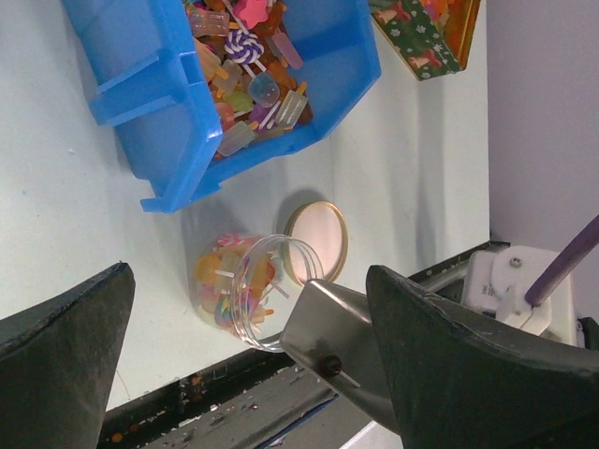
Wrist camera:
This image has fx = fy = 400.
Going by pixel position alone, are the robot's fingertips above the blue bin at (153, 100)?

No.

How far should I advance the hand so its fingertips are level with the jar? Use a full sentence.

The approach depth from the fingertips to the jar is about 7.6 centimeters.

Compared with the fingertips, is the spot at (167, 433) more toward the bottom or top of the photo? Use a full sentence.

The spot at (167, 433) is closer to the bottom edge than the fingertips.

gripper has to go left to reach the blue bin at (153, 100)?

Yes.

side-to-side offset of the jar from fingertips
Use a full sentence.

Measured sideways from the fingers, the position of the jar is 0.4 centimeters to the right.

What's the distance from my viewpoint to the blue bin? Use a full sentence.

The blue bin lies at roughly 19.2 centimeters from the camera.

